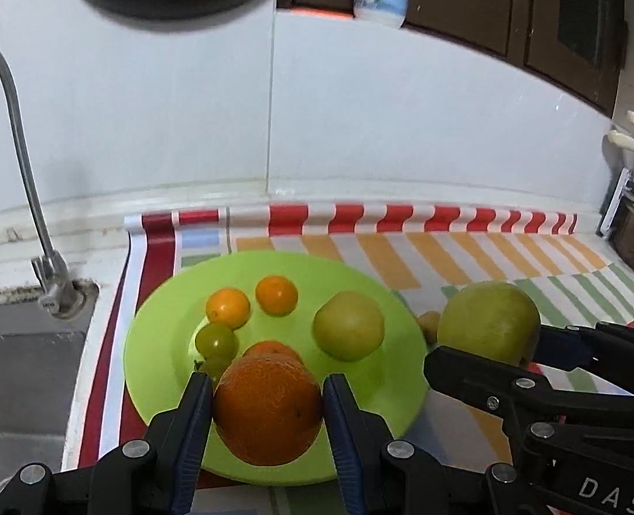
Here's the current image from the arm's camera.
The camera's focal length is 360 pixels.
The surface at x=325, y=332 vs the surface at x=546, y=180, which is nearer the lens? The surface at x=325, y=332
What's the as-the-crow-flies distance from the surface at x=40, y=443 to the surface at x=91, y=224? 0.24m
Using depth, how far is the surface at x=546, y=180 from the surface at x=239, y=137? 0.50m
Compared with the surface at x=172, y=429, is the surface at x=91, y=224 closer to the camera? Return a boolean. False
